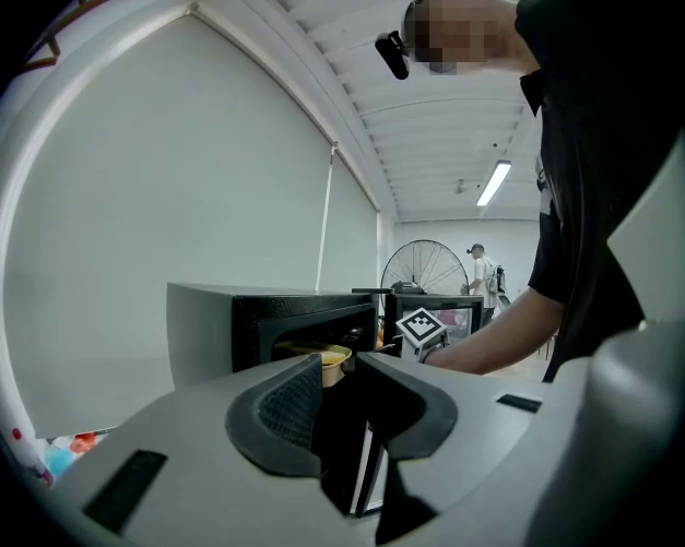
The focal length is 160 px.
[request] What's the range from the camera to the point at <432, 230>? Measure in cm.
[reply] Somewhere near 341.6 cm.
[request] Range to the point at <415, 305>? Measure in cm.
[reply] 40.3 cm from the camera.
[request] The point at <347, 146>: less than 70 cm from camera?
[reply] no
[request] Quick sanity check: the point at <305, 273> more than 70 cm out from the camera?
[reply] yes
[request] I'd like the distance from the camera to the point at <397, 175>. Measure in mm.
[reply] About 2383 mm.
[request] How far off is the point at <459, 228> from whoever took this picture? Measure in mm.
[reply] The point at <459, 228> sits about 3145 mm away.
